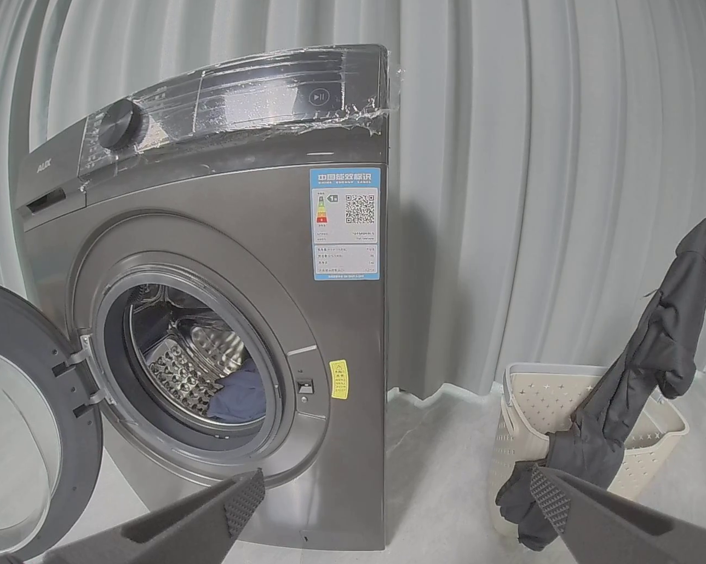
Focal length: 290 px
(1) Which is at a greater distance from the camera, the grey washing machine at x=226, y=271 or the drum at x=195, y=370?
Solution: It's the drum.
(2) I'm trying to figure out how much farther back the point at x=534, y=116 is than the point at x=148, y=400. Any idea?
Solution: Looks like 299mm.
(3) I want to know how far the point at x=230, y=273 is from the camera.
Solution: Looks like 316mm.
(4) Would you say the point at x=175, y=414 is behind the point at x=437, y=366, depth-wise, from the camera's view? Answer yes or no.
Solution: no
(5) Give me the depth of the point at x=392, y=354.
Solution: It's about 976mm away.
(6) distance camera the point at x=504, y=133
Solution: Roughly 737mm from the viewpoint.
